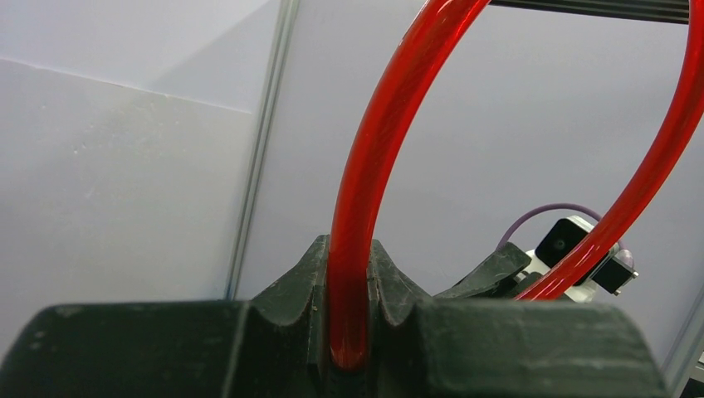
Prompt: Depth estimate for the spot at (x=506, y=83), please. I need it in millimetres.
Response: 750

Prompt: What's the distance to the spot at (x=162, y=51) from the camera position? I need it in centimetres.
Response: 68

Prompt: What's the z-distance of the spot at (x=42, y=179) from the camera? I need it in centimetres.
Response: 56

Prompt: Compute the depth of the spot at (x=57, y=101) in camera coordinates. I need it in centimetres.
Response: 55

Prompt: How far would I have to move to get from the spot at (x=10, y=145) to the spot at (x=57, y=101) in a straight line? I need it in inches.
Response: 4

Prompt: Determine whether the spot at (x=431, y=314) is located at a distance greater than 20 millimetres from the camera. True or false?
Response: True

